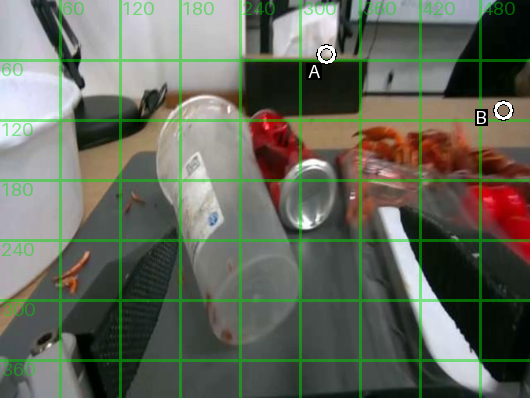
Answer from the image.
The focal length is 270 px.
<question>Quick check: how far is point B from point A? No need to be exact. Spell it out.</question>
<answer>three hundred ninety-four millimetres</answer>
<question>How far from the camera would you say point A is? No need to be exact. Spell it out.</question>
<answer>five hundred twenty millimetres</answer>
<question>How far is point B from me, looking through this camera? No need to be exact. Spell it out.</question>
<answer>five hundred sixty-four millimetres</answer>
